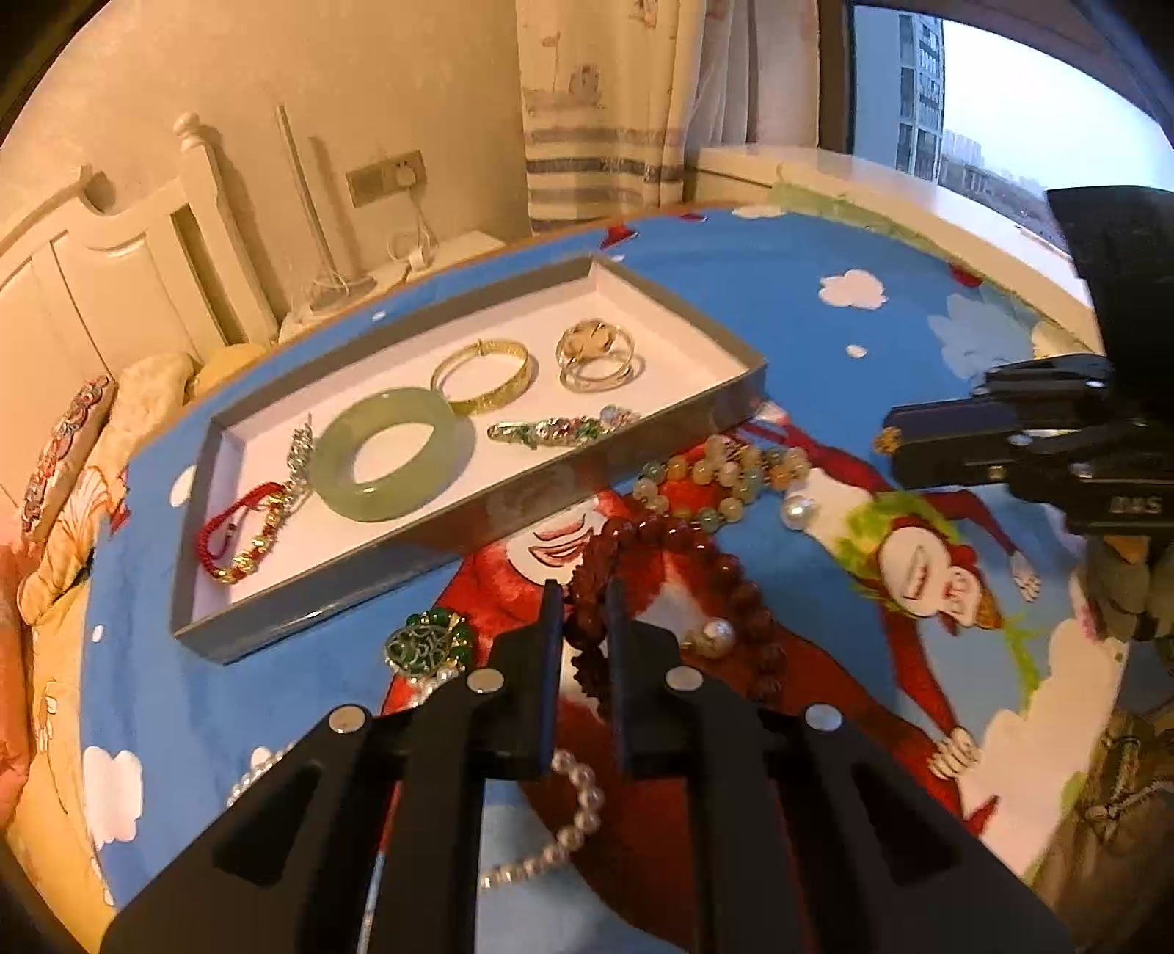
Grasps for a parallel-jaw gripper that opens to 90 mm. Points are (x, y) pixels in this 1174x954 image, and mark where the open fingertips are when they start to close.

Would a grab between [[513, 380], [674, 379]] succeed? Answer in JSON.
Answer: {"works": false, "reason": "slips"}

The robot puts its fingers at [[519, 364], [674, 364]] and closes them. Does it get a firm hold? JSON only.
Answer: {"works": true}

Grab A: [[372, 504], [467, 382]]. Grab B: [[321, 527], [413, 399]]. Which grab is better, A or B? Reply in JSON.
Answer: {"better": "B", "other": "finger_hits_object"}

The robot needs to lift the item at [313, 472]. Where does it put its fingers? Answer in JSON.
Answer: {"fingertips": [[314, 506], [465, 415]]}

